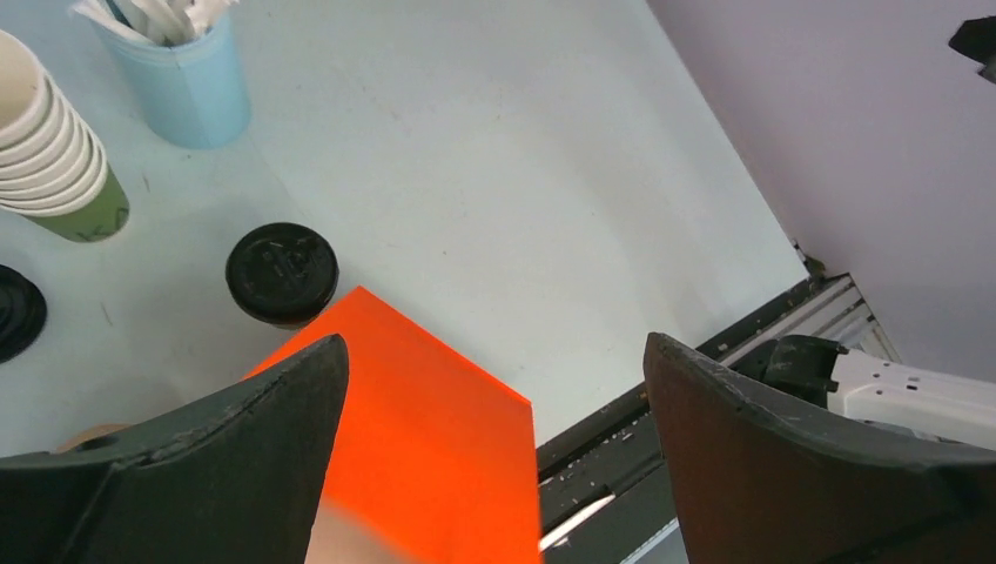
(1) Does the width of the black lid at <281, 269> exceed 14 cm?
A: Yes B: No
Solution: B
